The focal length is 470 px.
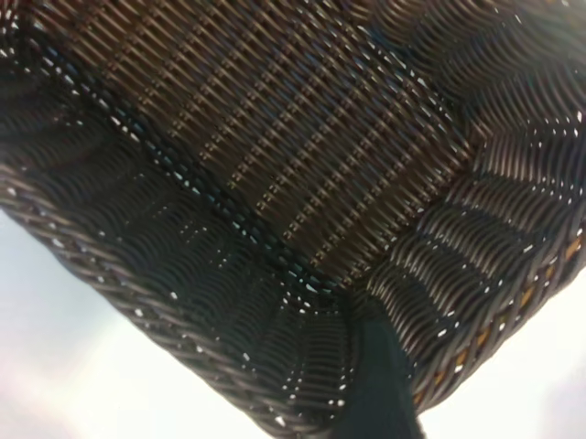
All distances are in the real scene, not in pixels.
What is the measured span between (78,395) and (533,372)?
0.959 feet

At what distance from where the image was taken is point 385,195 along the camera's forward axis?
0.259 m

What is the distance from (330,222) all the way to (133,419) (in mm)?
183

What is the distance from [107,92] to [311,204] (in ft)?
0.429

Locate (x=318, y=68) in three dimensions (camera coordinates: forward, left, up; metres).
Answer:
(0.254, -0.012, 0.076)

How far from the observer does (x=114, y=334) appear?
0.305 m

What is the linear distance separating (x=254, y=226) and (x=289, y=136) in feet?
0.180

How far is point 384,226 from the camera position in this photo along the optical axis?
0.856ft

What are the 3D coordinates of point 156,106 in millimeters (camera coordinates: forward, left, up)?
(268, 79, 58)

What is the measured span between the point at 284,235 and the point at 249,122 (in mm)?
67

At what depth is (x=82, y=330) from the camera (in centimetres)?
30.4

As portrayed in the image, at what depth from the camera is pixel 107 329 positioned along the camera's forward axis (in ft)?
0.999

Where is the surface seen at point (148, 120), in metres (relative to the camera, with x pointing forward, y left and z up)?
(0.268, 0.084, 0.051)

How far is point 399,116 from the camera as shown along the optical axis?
256mm

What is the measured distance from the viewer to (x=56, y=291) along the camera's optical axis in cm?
29.9

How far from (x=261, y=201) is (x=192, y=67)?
0.084 metres

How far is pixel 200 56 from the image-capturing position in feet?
0.854

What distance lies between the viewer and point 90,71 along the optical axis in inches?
10.37
